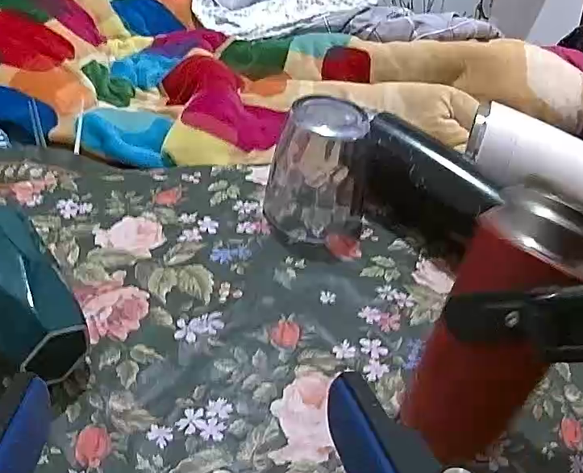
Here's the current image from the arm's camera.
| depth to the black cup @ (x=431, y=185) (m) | 0.335 |
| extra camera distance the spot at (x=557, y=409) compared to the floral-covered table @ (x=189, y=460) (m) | 0.046 |
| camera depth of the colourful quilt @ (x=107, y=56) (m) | 0.780 |
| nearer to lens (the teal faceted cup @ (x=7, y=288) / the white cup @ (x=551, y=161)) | teal faceted cup |
